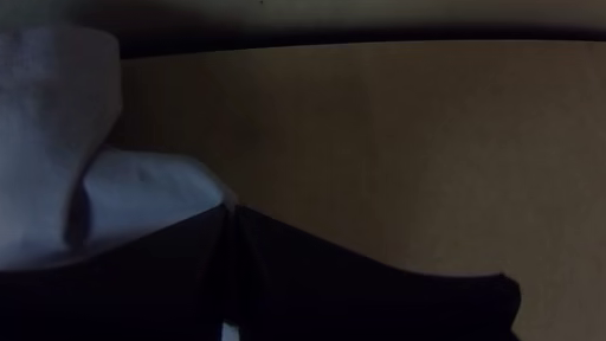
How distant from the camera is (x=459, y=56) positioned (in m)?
0.18

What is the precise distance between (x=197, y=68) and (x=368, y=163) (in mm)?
83

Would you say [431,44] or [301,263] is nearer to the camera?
[301,263]

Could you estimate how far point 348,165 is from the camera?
0.539 ft

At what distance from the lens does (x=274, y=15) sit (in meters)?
0.17

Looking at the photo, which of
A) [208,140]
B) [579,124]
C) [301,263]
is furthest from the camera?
[579,124]

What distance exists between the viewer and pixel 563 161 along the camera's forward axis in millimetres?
176

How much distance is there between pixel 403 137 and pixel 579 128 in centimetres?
10.8

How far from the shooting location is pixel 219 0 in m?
0.15

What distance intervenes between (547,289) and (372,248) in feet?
0.31

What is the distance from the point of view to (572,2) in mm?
177

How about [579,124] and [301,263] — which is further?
[579,124]

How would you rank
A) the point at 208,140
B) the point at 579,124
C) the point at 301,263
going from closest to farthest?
1. the point at 301,263
2. the point at 208,140
3. the point at 579,124

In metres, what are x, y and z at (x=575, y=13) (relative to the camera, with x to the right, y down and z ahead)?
(0.165, -0.081, 0.186)

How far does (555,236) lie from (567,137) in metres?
0.05

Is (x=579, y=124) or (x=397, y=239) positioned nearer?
(x=397, y=239)

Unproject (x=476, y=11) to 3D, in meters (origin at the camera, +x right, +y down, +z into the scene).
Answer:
(0.090, -0.075, 0.181)

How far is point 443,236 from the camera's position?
0.16 metres

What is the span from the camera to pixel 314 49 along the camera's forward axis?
17.2cm

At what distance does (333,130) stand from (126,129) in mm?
86

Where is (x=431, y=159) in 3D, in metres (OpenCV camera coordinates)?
(0.055, -0.004, 0.169)

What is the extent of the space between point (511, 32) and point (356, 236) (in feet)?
0.47

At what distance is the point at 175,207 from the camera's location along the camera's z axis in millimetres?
113
